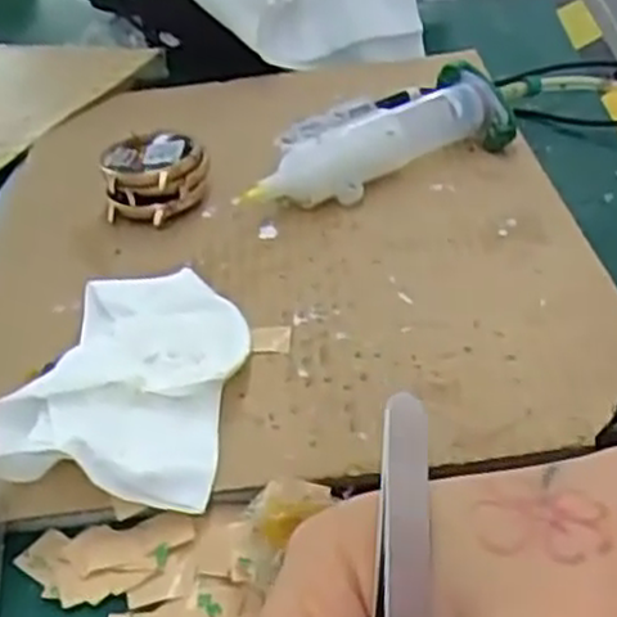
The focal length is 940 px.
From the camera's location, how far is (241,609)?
263mm

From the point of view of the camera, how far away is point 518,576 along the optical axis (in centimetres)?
16.2

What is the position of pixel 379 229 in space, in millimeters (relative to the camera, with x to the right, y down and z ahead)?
(30, -33, 397)

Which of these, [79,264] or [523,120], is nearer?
[79,264]

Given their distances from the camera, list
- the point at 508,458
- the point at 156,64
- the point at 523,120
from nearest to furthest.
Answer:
the point at 508,458 → the point at 523,120 → the point at 156,64

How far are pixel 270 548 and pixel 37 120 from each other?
366 millimetres

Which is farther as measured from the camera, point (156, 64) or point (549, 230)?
point (156, 64)

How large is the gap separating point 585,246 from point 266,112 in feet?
0.832

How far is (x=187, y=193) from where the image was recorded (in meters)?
0.422

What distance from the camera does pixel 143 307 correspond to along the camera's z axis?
356mm

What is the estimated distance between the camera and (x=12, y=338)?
1.308 ft

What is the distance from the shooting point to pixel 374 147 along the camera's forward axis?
42.1cm

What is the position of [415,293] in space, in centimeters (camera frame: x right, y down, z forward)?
(4.1, -0.6, 36.0)

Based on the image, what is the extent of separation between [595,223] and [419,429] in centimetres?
25.8

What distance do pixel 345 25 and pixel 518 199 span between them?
20.6cm

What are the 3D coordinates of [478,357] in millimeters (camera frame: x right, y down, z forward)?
(60, 17, 329)

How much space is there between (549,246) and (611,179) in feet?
0.270

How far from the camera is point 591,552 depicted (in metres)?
0.164

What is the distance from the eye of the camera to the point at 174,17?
59.0 centimetres

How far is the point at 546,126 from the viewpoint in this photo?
486 mm

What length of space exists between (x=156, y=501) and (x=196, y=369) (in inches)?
2.01

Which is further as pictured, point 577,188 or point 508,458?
point 577,188

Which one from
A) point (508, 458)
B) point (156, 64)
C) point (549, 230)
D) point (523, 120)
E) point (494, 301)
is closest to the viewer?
point (508, 458)
